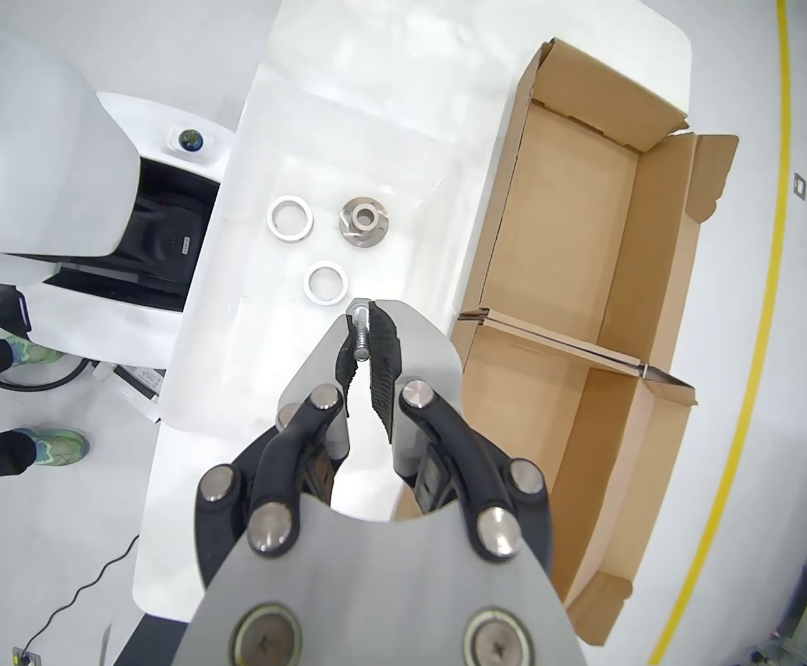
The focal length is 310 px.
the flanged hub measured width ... 5.5 cm
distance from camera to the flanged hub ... 34.0 cm
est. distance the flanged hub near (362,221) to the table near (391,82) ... 17.5 cm
